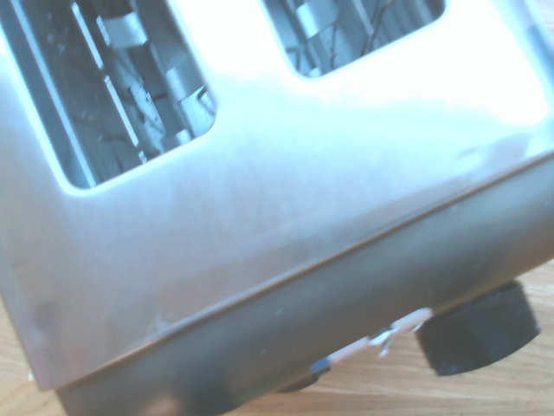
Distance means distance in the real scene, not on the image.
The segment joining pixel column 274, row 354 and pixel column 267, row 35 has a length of 7.0 cm.
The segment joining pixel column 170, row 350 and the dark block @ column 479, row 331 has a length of 8.9 cm.
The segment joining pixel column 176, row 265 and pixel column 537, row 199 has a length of 7.9 cm.
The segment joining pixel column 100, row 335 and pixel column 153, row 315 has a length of 1.2 cm.
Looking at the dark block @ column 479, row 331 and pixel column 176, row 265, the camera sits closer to pixel column 176, row 265.
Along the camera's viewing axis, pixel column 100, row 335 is 11.4 cm out.
